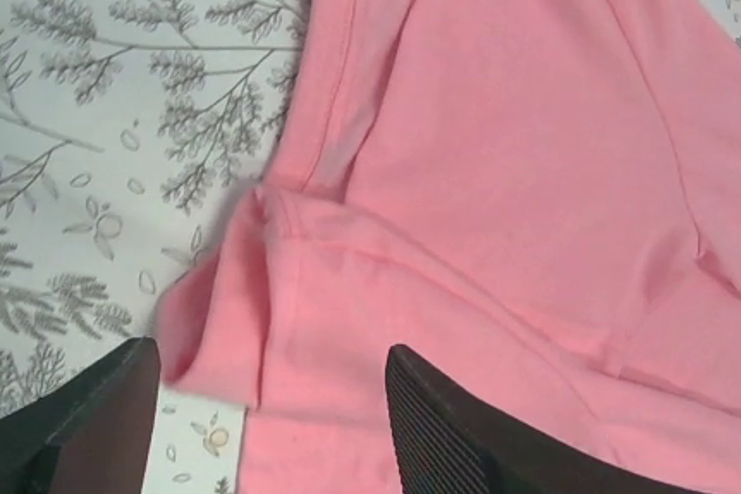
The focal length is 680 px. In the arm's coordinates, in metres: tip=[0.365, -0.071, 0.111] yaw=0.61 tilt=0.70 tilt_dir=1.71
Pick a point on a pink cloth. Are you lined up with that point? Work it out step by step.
Pink cloth: at (538, 179)
Going straight down, the gripper lands at: (171, 259)
Offset right in the picture ≈ 0.156 m
Offset up in the picture ≈ 0.022 m
Picture right, in the arm's axes = (cos(yaw), sin(yaw)) = (cos(0.61), sin(0.61)) = (0.820, 0.573)
Picture up, in the arm's axes = (-sin(yaw), cos(yaw)) = (-0.573, 0.820)
Move = offset right × picture right + offset up × picture up = 0.156 × (0.820, 0.573) + 0.022 × (-0.573, 0.820) = (0.115, 0.107) m
Target = tip + move = (0.365, -0.071) + (0.115, 0.107) = (0.480, 0.036) m
Distance to move = √(0.115² + 0.107²) = 0.157 m
Lined up (within 0.02 m)? 0.157 ≥ 0.02, so no
